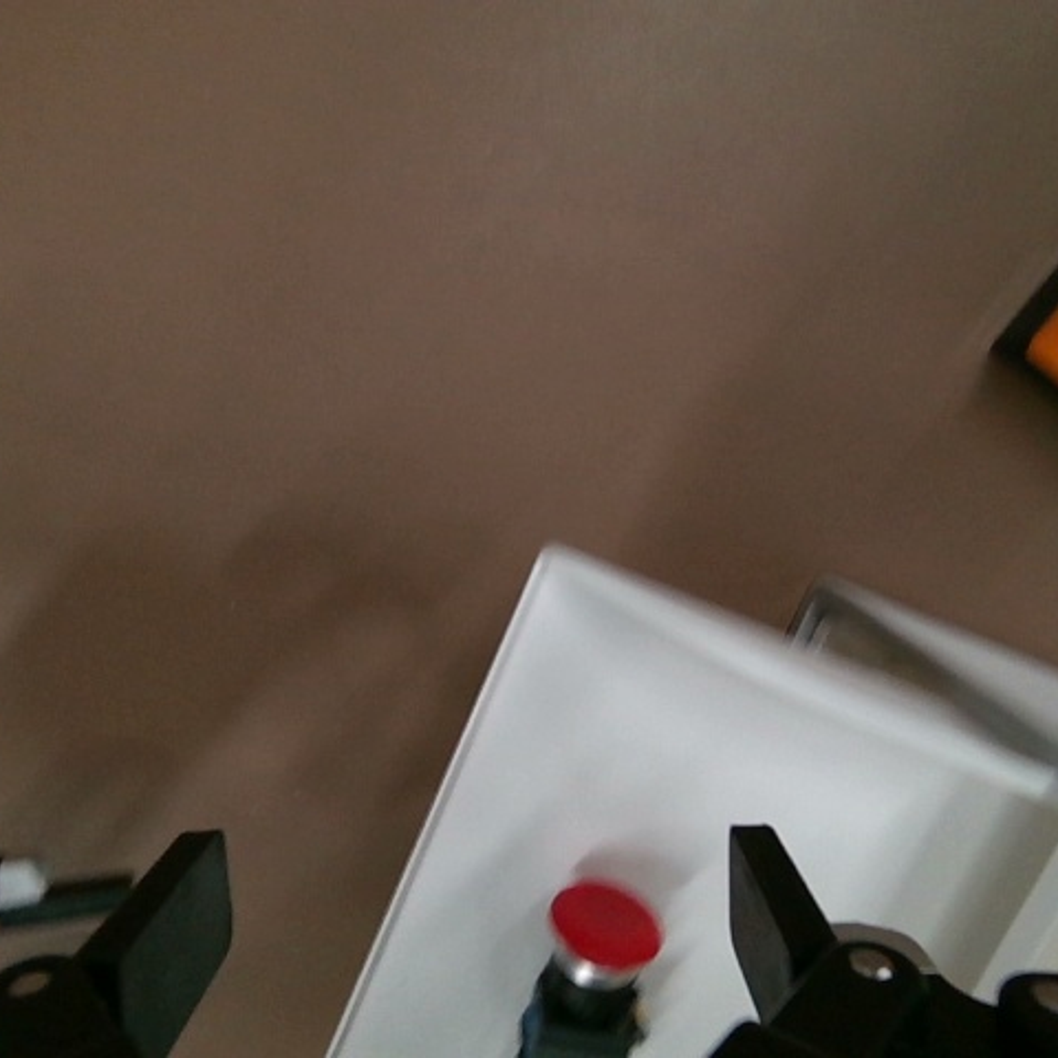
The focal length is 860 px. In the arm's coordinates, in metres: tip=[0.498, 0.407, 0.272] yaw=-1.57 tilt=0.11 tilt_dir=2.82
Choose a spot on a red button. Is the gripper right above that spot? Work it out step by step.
Red button: at (602, 940)
Where the gripper would land: (512, 630)
Error right in the picture: about 0.030 m
Error up in the picture: about -0.115 m
Picture right, in the arm's axes = (cos(yaw), sin(yaw)) = (cos(-1.57), sin(-1.57)) = (0.001, -1.000)
Picture up, in the arm's axes = (-sin(yaw), cos(yaw)) = (1.000, 0.001)
Move = error right * picture right + error up * picture up = 0.030 * (0.001, -1.000) + (-0.115) * (1.000, 0.001) = (-0.115, -0.030) m
New position = tip + move = (0.498, 0.407) + (-0.115, -0.030) = (0.383, 0.377) m
Distance to move = sqrt((-0.115)^2 + (-0.030)^2) = 0.119 m
Lined up (within 0.02 m)? 0.119 >= 0.02, so no
